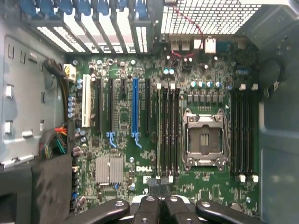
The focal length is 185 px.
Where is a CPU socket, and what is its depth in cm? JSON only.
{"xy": [204, 140], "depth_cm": 30.8}
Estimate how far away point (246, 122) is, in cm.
30.7
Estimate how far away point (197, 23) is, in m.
0.249
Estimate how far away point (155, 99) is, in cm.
31.3
